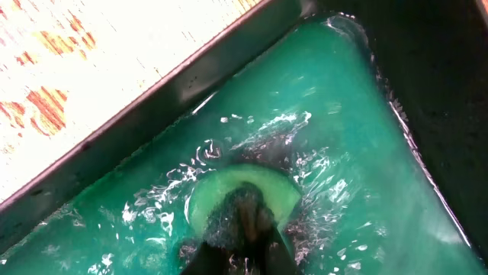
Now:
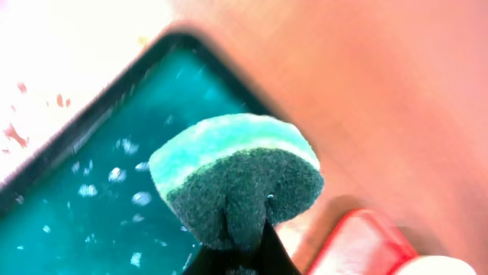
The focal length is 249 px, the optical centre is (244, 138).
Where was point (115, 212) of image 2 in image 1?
out of view
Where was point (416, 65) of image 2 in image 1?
out of view
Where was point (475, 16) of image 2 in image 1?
out of view
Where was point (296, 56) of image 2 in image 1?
out of view
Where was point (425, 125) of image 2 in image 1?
out of view
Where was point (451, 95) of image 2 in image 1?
out of view
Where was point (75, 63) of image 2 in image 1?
[86, 27]
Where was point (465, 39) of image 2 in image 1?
out of view
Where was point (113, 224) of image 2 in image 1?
out of view
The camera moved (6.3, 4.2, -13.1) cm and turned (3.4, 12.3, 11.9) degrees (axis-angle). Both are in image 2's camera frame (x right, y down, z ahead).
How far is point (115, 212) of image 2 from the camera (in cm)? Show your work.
Match in image 1: out of view, so can't triangulate
Depth ≈ 21.1 cm
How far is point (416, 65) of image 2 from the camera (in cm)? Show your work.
Match in image 1: out of view, so can't triangulate
Depth ≈ 37.9 cm
